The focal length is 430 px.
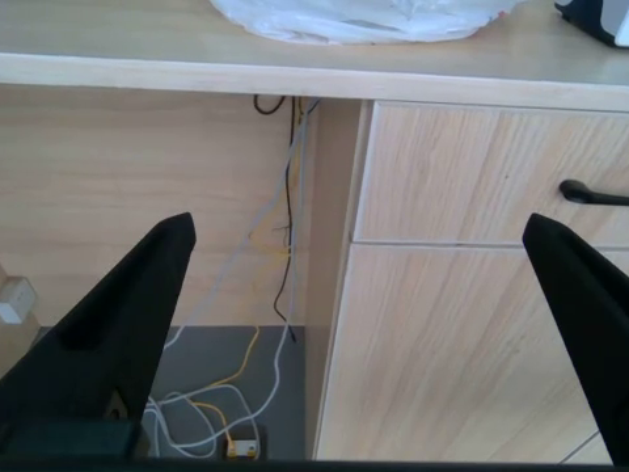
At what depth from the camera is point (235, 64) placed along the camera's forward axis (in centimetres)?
28.1

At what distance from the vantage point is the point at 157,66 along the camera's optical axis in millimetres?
280

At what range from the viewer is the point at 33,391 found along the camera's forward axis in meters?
0.07

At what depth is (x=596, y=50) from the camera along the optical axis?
0.34 meters

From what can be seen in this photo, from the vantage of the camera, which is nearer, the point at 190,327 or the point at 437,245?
the point at 437,245

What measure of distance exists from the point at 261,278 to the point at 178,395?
36.4 centimetres

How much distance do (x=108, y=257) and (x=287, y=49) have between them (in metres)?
0.93

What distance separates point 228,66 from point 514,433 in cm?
65.3

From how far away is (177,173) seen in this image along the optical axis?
0.92 metres

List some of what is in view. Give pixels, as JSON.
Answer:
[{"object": "bag", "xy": [358, 16]}]

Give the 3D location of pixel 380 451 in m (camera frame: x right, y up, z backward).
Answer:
(0.107, -0.350, -0.695)

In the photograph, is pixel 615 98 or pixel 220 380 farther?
pixel 220 380

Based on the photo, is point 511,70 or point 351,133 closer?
point 511,70

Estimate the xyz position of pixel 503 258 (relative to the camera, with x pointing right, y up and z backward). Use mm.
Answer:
(174, -21, -393)

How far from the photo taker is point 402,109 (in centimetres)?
30.0

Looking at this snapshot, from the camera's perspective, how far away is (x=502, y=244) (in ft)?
1.25

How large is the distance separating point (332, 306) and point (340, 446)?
336 millimetres

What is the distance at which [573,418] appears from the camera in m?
0.60
